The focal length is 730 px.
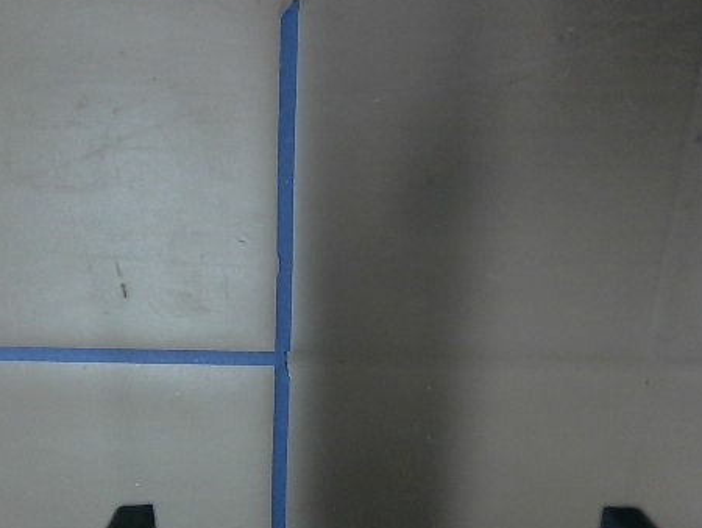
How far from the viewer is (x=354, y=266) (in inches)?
18.00

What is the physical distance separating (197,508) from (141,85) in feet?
0.937

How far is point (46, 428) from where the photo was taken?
47.7 centimetres

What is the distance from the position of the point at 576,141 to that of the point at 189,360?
0.275m

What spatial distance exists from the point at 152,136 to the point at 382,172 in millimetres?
139

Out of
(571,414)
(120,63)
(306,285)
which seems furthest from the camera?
(571,414)

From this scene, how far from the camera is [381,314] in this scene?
1.531 ft

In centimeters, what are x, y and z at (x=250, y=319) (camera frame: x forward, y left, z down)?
(46.3, 6.4, 3.5)

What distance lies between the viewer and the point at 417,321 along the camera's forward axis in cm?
46.9

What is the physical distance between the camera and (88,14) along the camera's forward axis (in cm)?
40.9

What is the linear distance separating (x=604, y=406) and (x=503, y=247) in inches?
5.27

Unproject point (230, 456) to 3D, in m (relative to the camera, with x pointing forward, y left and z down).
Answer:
(0.489, 0.082, 0.131)

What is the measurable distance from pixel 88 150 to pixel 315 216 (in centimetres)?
14.2

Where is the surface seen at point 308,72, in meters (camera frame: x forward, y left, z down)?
(0.424, 0.025, -0.110)

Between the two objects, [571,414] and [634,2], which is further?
[571,414]

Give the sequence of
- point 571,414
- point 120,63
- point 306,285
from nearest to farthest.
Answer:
point 120,63
point 306,285
point 571,414

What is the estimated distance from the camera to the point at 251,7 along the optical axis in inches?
16.23

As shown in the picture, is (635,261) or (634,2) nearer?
(634,2)

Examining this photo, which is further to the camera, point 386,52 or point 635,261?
point 635,261

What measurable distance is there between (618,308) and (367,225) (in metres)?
0.170

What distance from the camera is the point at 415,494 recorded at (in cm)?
50.4

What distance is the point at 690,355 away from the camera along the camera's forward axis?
1.595ft

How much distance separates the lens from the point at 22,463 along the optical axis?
48.3 centimetres
